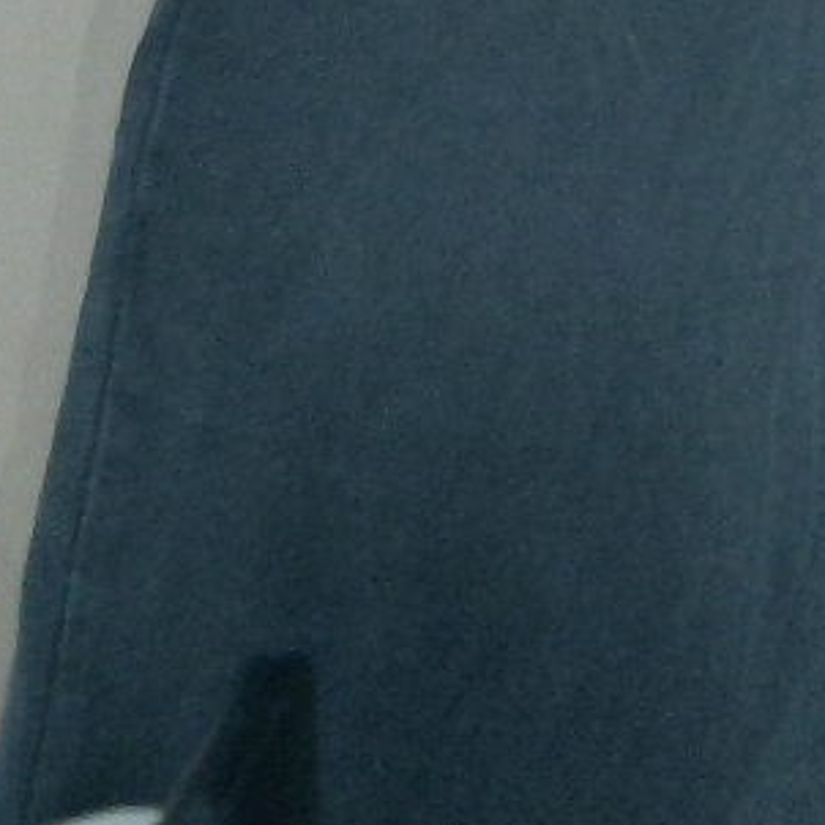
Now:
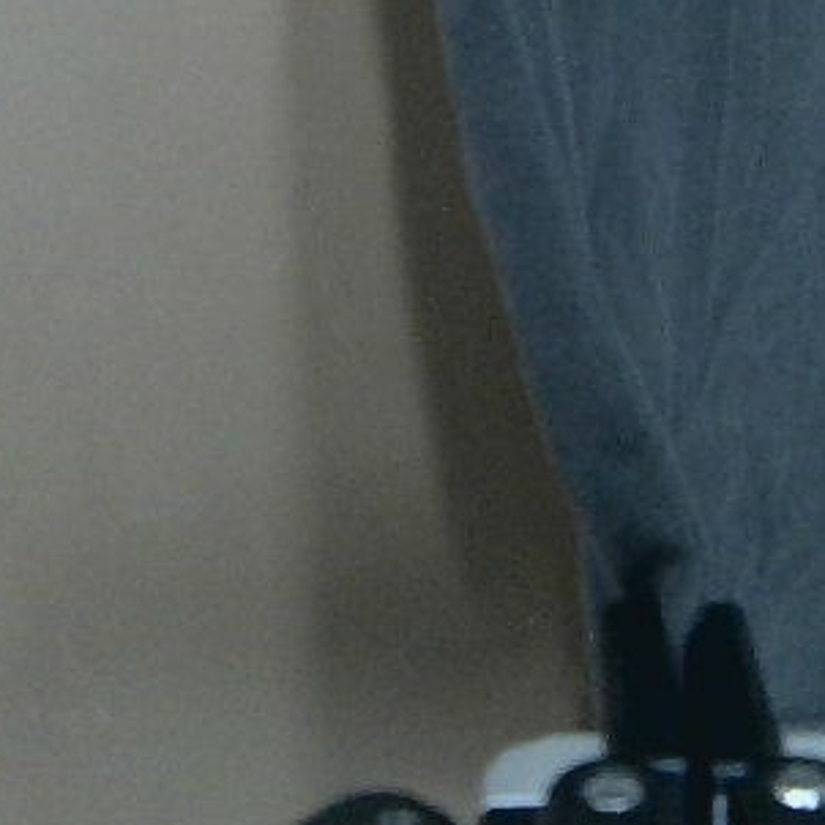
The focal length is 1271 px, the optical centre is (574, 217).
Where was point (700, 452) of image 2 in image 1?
out of view
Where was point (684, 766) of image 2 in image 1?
on the gripper
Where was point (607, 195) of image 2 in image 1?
out of view
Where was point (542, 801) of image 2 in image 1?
on the gripper
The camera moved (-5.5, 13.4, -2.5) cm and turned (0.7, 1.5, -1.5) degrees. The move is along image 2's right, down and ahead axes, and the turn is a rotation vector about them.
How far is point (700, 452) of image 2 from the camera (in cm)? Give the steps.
Same point in image 1: out of view, so can't triangulate
Depth ≈ 23.9 cm
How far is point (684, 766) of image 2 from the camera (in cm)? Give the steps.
Same point in image 1: it moves with the camera, so can't triangulate
Depth ≈ 11.8 cm
